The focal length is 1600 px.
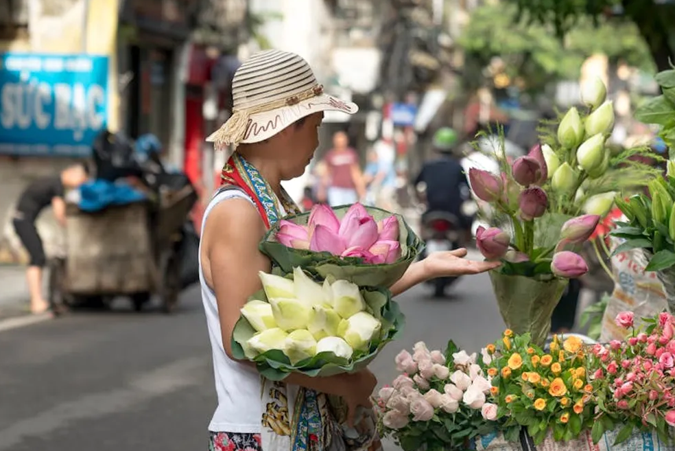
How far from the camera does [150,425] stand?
30.1 ft

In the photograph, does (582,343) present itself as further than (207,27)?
No

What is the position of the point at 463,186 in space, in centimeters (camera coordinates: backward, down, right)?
(-1876, -46, 148)

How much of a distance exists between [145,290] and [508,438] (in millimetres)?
11826

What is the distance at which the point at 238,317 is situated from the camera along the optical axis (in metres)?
3.31

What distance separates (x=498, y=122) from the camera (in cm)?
425

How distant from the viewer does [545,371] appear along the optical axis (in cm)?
350

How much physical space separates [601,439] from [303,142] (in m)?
0.92

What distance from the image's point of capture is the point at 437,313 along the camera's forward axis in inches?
645

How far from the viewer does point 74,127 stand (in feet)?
70.8

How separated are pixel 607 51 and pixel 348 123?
769 cm

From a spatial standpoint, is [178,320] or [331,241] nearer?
[331,241]

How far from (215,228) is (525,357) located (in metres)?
0.77

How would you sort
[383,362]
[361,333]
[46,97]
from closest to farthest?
1. [361,333]
2. [383,362]
3. [46,97]

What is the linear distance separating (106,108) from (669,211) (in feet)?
62.0

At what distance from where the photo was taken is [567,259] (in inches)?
146

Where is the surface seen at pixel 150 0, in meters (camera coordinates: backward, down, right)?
(-25.24, -3.53, -2.93)

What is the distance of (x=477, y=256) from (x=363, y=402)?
72.8 ft

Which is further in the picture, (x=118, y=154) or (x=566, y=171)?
(x=118, y=154)

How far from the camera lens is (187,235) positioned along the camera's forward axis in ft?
51.8

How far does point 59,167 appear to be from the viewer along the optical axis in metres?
22.0

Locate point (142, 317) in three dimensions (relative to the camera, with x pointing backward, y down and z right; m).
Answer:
(-15.17, 0.87, -1.85)

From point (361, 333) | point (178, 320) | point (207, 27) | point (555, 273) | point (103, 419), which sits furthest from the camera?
point (207, 27)
